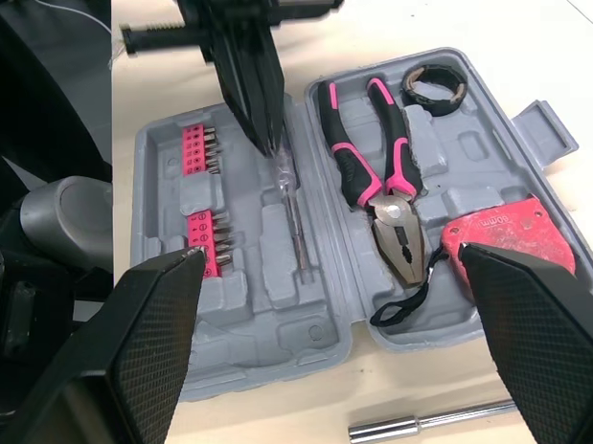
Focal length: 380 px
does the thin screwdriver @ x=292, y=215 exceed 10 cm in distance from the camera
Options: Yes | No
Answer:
Yes
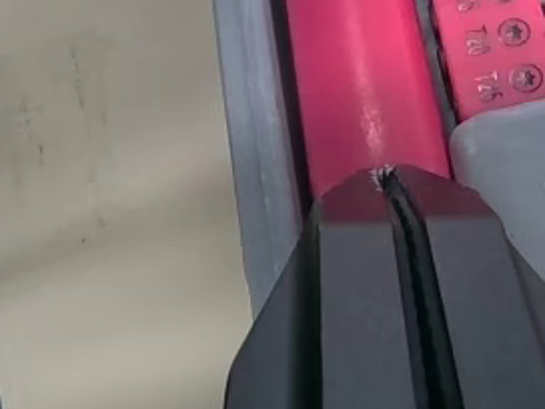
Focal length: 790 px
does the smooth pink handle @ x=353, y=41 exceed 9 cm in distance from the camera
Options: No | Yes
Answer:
Yes
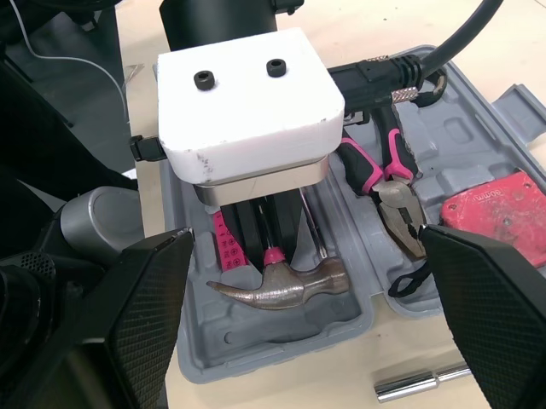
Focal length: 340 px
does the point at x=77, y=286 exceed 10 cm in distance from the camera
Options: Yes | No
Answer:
Yes
